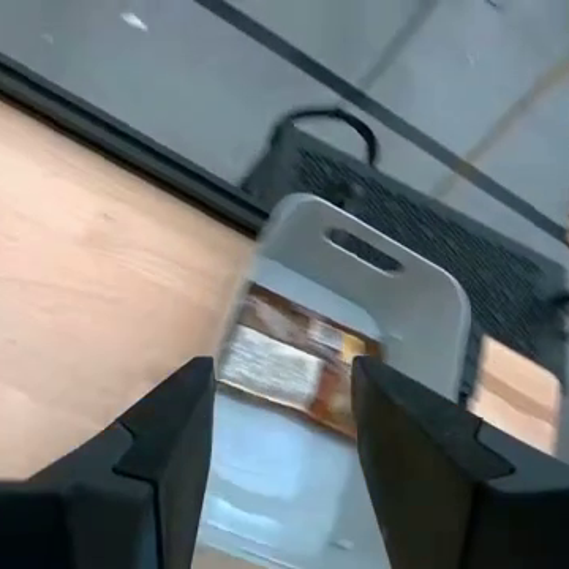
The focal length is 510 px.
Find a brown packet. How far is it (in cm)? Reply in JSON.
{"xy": [291, 350], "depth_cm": 34.0}
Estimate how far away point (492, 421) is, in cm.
40.8
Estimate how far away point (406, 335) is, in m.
0.357
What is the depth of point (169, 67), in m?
1.389
